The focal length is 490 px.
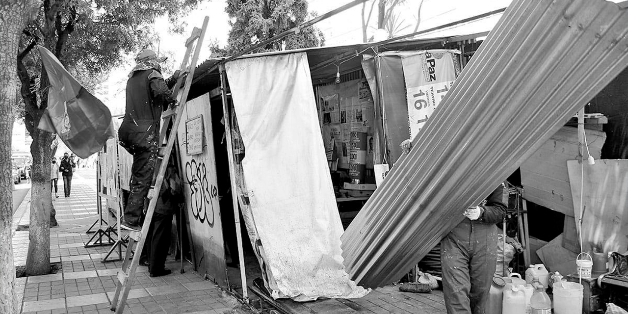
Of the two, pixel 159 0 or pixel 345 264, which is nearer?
pixel 345 264

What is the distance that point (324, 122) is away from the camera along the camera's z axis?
840 centimetres

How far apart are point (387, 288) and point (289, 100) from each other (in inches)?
102

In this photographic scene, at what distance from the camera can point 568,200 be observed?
5.43 meters

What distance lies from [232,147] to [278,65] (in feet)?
3.61

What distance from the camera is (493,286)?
4.73 m

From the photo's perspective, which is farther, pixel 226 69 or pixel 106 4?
pixel 106 4

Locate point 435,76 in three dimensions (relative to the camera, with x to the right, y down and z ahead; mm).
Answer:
(1507, -992, 6078)

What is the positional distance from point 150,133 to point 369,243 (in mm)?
3449

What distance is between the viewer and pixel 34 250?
750 cm

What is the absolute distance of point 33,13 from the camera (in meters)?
3.81

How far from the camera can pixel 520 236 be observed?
5918mm

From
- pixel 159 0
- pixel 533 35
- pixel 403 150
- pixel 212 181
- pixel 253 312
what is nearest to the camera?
pixel 533 35

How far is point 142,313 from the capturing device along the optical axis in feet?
18.9

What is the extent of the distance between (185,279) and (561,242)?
501 centimetres

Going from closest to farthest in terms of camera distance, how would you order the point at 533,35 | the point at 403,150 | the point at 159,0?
the point at 533,35
the point at 403,150
the point at 159,0

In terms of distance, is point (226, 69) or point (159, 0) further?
point (159, 0)

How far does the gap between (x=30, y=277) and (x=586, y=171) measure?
7631 mm

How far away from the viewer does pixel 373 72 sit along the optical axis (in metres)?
6.09

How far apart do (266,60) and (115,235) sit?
771 centimetres

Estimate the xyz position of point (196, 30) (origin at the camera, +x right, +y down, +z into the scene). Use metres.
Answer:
(-1.24, -1.35, 5.22)

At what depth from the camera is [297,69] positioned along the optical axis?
5.78 meters

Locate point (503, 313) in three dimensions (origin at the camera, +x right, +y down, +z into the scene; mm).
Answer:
(1773, 1465, 4609)
